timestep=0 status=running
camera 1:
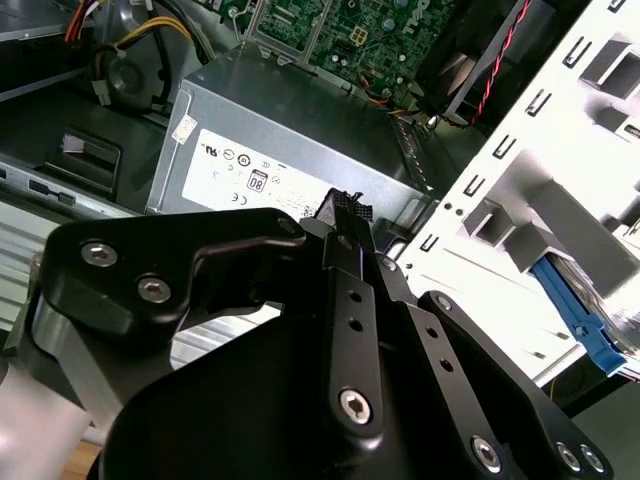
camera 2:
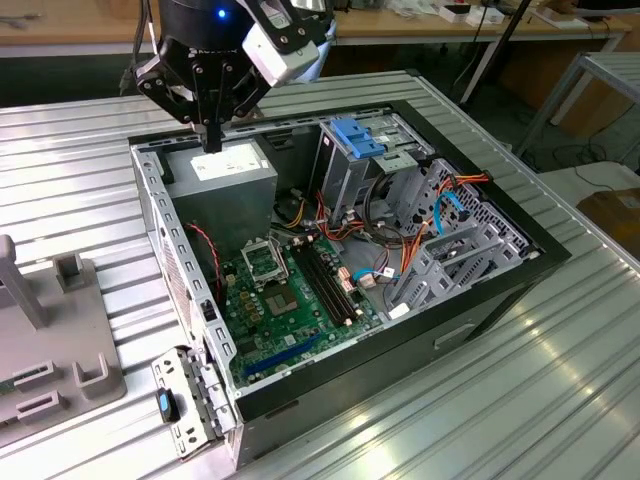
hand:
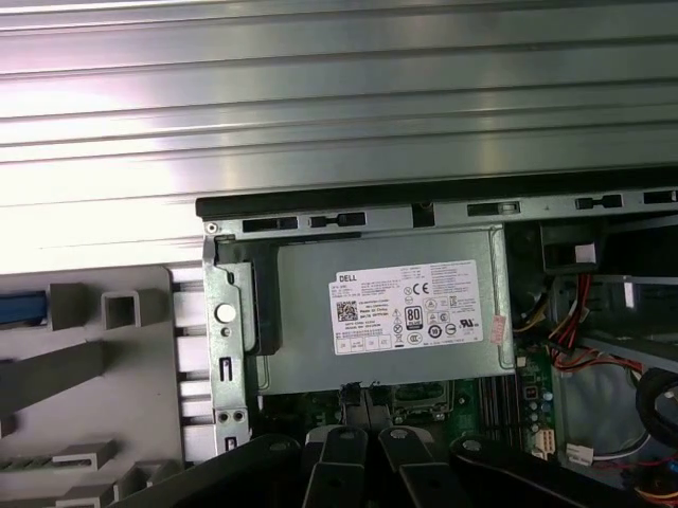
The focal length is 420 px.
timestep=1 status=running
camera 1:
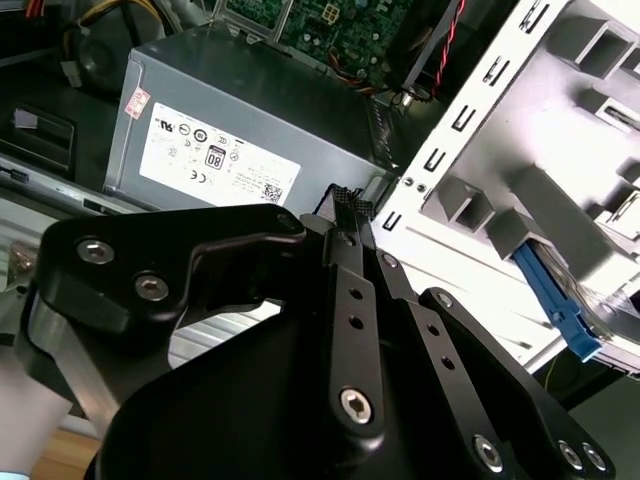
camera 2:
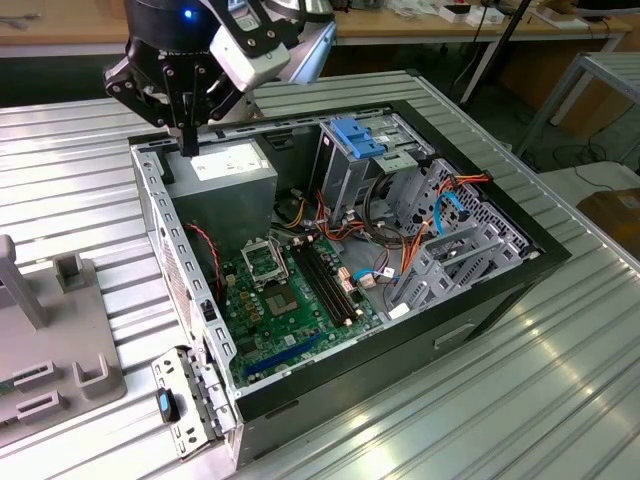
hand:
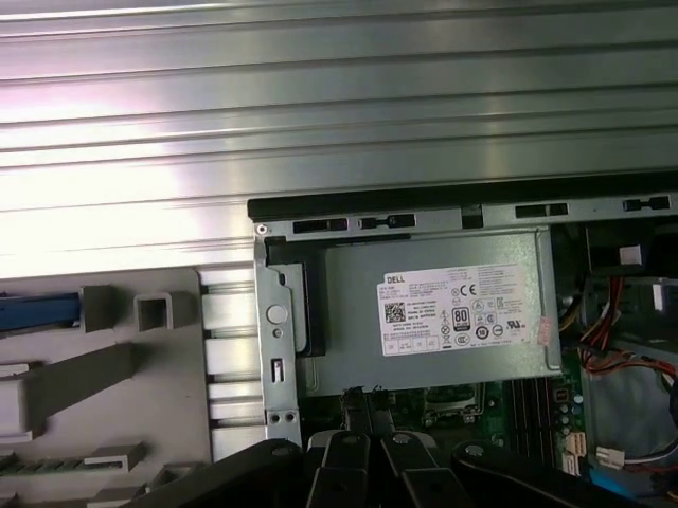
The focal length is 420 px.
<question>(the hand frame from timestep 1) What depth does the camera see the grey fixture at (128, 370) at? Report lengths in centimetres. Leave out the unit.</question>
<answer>35.7</answer>
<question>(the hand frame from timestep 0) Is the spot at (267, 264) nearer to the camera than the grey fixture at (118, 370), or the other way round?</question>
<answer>spot at (267, 264)</answer>
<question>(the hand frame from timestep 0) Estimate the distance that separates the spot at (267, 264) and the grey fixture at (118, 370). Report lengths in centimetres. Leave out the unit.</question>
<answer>24.0</answer>
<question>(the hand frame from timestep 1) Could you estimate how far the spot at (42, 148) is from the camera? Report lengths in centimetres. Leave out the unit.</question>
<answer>37.4</answer>
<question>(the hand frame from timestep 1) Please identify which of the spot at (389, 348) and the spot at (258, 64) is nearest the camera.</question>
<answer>spot at (389, 348)</answer>
